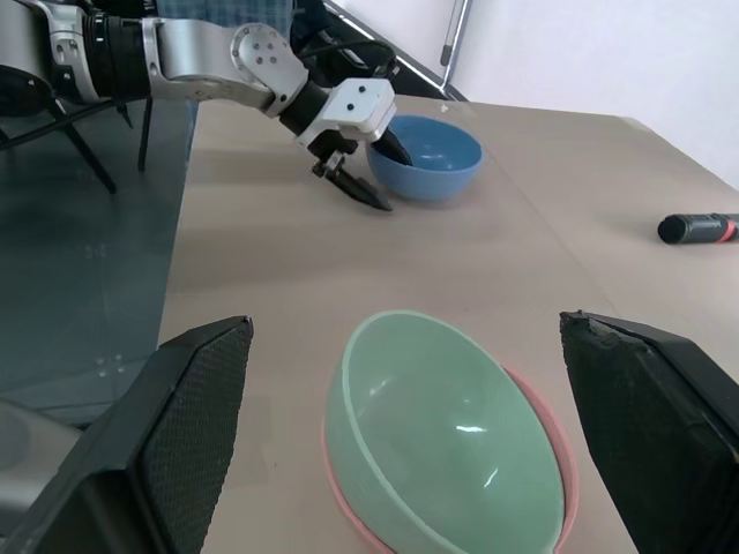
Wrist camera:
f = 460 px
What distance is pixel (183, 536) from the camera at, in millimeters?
Maybe 65 mm.
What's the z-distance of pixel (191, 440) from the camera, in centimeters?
Maybe 6.9 cm.
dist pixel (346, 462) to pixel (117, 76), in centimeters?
About 32.8 cm.
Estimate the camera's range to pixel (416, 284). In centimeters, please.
The depth is 38.7 cm.
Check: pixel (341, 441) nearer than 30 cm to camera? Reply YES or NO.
YES
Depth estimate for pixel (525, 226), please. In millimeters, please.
Roughly 486 mm from the viewpoint.
